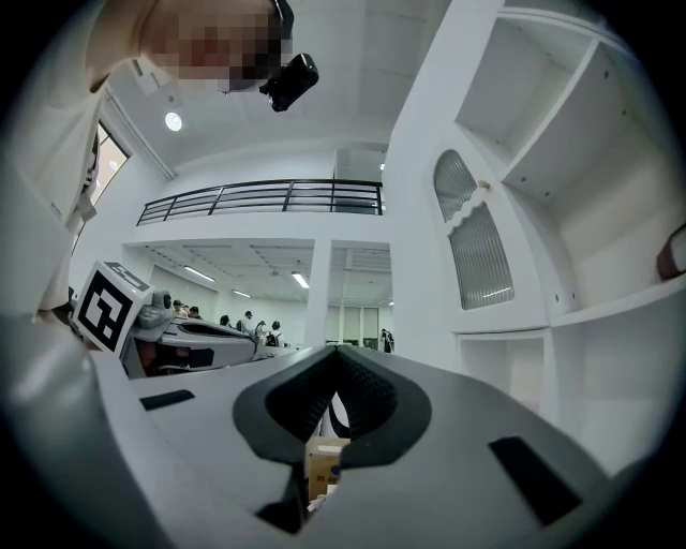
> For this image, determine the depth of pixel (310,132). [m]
2.985
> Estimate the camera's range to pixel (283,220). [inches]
90.4
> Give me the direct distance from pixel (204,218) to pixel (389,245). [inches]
127.2
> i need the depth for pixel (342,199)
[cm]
271.2
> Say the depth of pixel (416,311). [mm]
1262
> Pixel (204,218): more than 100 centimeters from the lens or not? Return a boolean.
True
